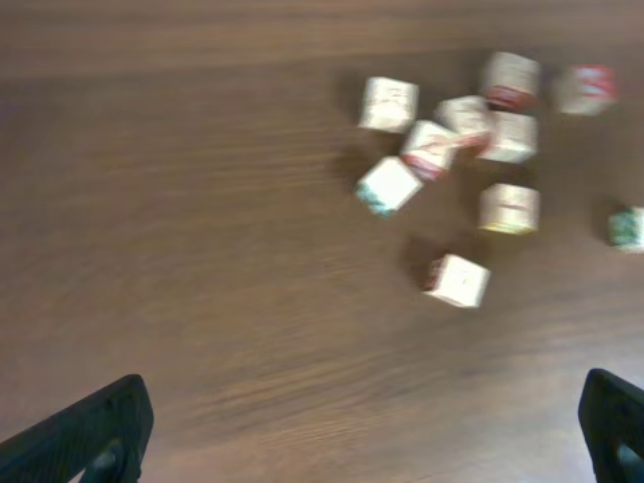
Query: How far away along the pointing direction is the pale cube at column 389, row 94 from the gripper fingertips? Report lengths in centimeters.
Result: approximately 27.4 centimeters
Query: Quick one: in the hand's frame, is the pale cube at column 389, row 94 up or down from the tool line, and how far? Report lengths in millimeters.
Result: up 28 millimeters
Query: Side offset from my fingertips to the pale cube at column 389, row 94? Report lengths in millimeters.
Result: right 16 millimeters
